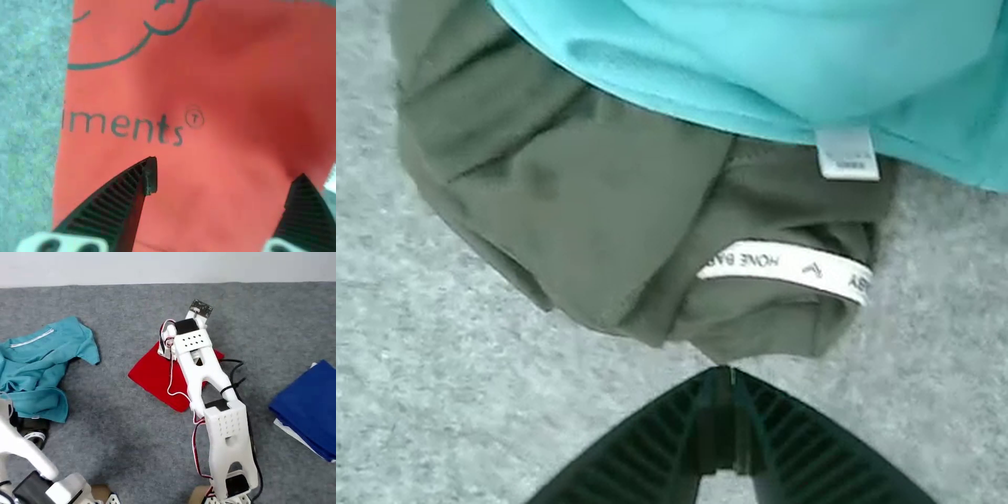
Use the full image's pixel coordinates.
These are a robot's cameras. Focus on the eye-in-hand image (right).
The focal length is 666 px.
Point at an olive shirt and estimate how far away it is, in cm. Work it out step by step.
Pixel: (582, 200)
Opposite edges: (396, 53), (855, 313)
Size in pixels = √((855 - 396)² + (313 - 53)²) = 528 px
Real size ≈ 13.7 cm
Depth = focal length × real size / size in pixels = 666 × 13.7 / 528 = 17.3 cm
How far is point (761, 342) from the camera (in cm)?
20.4
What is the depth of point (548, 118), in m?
0.154
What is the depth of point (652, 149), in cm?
15.7
